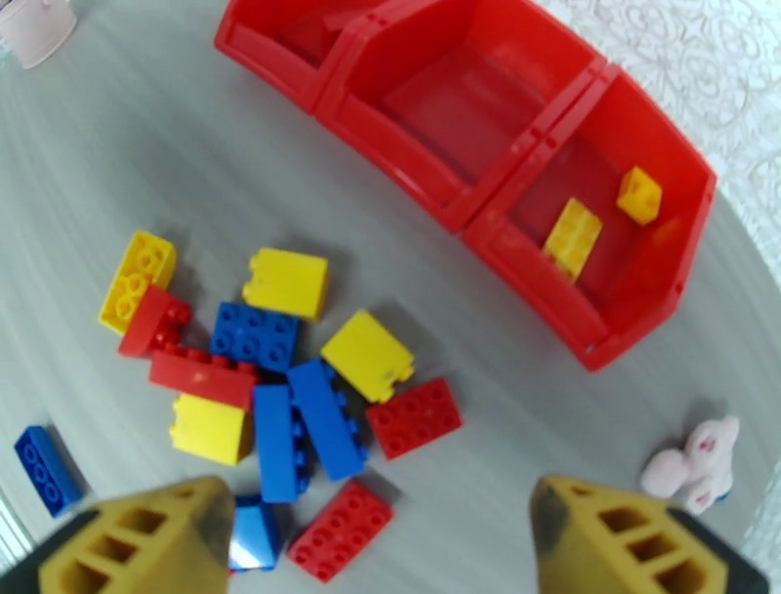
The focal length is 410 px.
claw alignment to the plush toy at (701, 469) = right: 23.8 cm and down: 12.7 cm
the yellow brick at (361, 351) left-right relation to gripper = left
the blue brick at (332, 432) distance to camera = 20.3 cm
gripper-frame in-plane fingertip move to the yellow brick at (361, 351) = left: 1.5 cm and down: 3.7 cm
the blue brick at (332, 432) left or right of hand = left
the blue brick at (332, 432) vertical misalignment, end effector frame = down: 6.9 cm
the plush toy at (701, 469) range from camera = 21.2 cm
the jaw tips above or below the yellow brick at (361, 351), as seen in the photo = below
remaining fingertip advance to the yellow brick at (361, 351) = 12.0 cm
